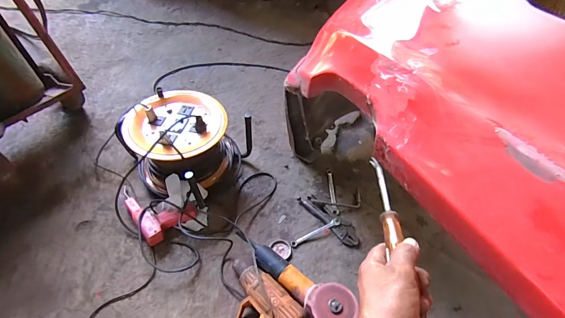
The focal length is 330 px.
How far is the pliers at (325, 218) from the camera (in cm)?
97.7
